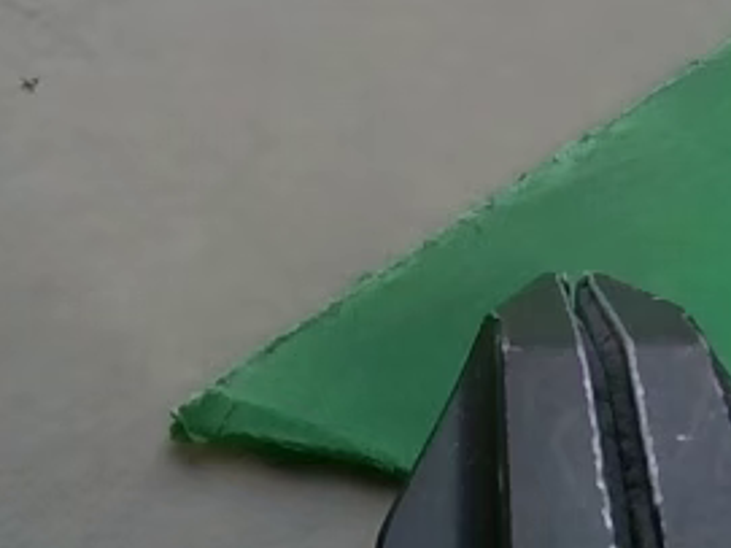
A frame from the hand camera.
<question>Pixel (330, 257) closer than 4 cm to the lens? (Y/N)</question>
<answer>N</answer>
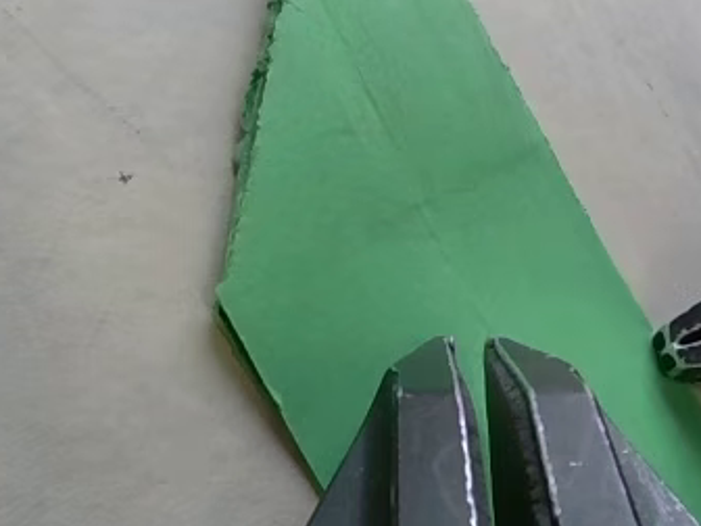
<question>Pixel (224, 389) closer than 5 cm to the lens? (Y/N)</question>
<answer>N</answer>
